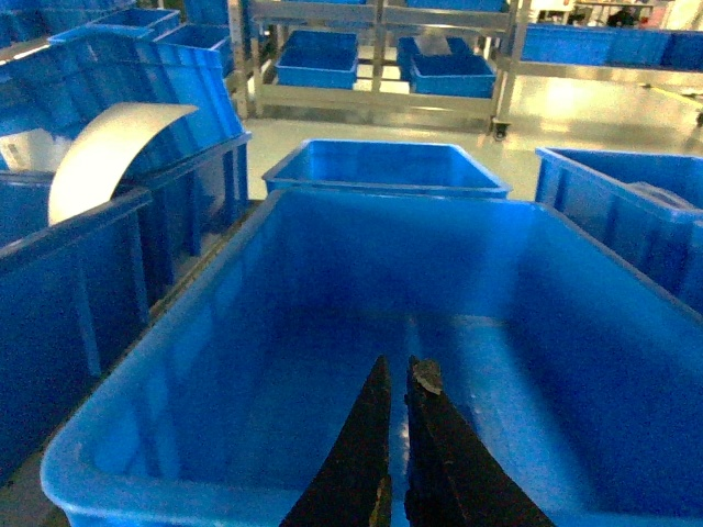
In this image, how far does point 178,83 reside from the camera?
25.76 inches

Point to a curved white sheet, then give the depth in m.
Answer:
(111, 148), 0.459 m

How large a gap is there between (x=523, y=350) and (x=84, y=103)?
58.2 centimetres

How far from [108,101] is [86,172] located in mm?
116

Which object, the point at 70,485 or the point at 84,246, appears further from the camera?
the point at 84,246

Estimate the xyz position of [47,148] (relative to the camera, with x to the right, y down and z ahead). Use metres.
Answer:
(-0.383, -0.153, 0.537)

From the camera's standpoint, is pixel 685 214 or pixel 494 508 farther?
pixel 685 214

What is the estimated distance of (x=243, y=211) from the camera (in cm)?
90.2

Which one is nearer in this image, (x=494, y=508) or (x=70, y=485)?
(x=494, y=508)

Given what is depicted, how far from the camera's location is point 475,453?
2.80 inches

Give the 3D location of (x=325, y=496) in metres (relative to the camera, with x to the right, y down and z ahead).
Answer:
(-0.005, 0.032, 0.063)

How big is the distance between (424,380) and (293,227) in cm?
45.0

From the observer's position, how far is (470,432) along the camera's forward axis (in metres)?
0.08

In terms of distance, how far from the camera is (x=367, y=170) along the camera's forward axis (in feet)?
3.09

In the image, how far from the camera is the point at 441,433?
0.07 meters

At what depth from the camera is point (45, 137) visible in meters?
0.53

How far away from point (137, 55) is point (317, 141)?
413 mm

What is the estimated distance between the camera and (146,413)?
7.66 inches
